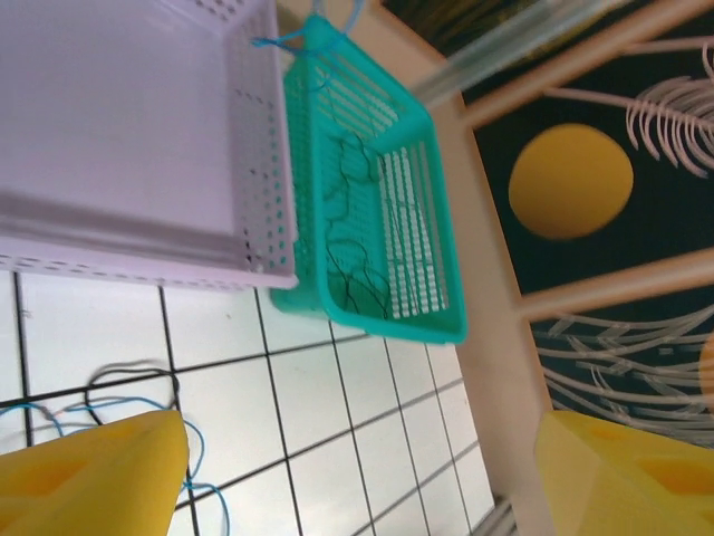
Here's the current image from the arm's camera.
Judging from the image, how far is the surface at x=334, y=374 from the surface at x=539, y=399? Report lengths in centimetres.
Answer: 39 cm
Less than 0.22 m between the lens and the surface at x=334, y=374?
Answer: no
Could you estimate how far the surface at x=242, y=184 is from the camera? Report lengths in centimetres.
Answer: 45 cm
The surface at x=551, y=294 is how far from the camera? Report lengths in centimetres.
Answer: 70 cm
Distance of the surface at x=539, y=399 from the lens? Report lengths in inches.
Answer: 28 in
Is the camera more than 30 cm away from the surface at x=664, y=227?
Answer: yes
